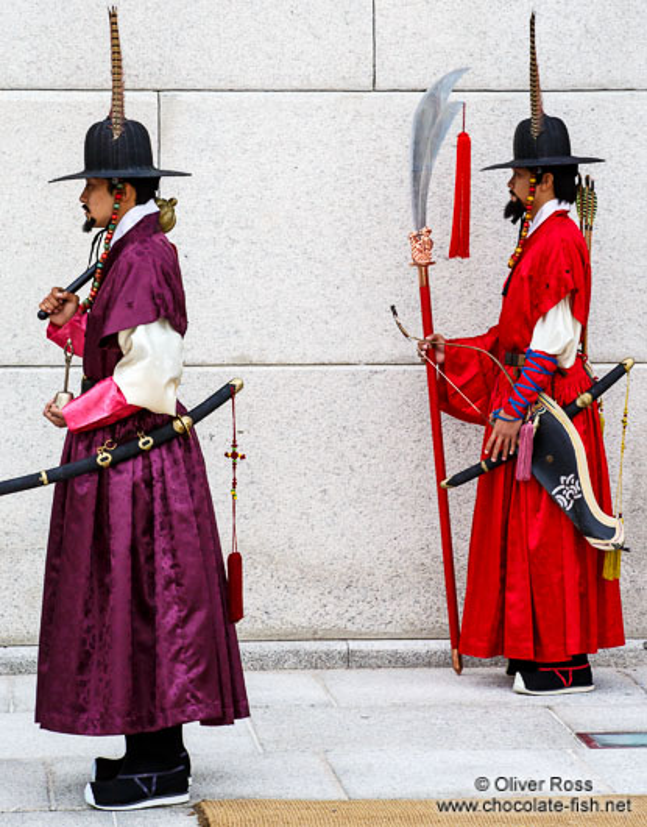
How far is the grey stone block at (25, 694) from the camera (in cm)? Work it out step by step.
Opposite edges: (24, 675), (23, 712)
Real size ≈ 13.6 cm
Apparent size = √((24 - 23)² + (712 - 675)²) = 37 px
Focal length ≈ 3170 px
Distance from the camera = focal length · real size / apparent size = 3170 · 13.6 / 37 = 1165.2 cm
